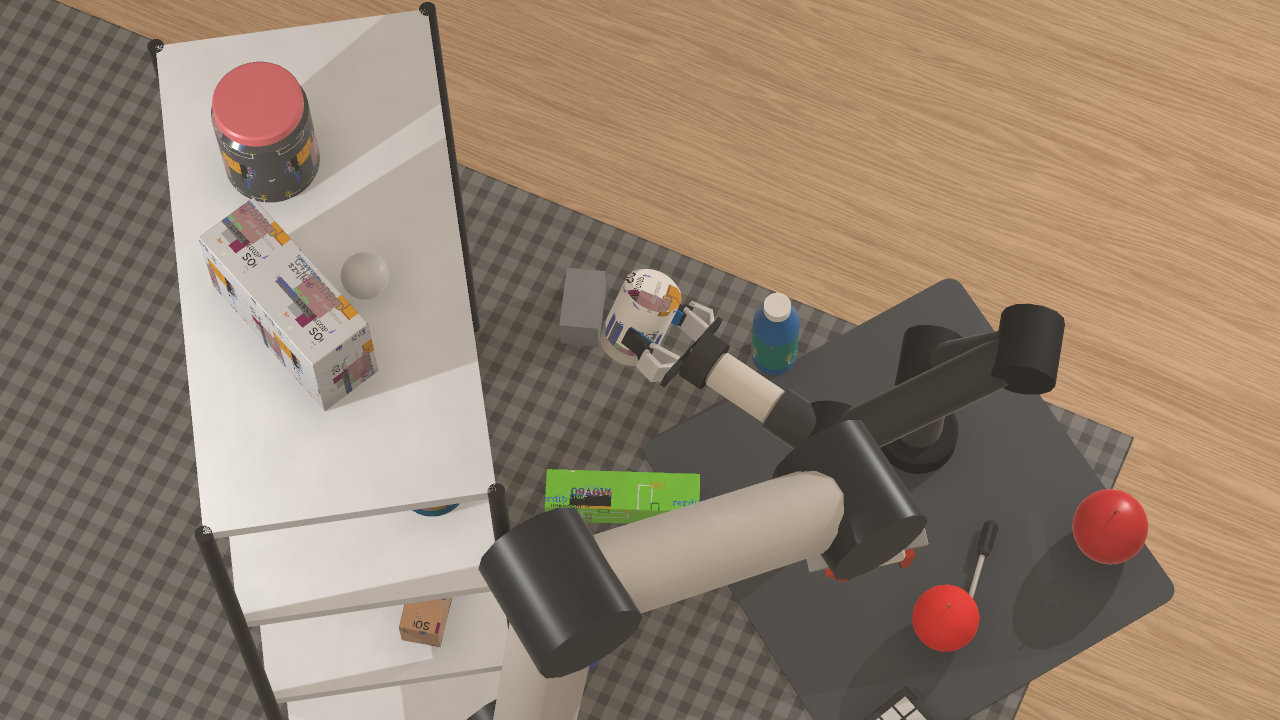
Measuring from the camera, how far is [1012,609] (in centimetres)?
331.5

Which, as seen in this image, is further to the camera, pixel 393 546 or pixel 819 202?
pixel 819 202

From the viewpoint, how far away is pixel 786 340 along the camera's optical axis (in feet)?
11.02

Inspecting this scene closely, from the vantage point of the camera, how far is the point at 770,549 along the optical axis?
109.19 inches

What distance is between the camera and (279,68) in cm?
267.9

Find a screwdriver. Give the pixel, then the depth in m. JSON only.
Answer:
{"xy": [984, 549], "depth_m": 3.329}

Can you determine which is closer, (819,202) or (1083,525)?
(1083,525)

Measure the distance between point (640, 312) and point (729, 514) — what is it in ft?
1.64

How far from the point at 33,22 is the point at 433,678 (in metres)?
1.08

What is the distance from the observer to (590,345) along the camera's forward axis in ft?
11.34

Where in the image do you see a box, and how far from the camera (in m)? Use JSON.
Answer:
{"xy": [289, 304], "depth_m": 2.603}

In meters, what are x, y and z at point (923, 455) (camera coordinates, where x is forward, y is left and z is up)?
(3.356, -0.315, -0.106)

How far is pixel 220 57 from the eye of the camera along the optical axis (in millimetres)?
2821

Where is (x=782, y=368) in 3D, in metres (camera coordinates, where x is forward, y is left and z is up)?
(3.424, -0.162, -0.010)

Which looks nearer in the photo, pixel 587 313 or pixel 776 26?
pixel 587 313

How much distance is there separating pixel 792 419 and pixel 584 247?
1.406ft

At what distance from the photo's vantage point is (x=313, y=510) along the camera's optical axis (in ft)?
8.62

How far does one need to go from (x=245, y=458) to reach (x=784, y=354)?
90.4 centimetres

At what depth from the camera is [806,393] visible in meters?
3.43
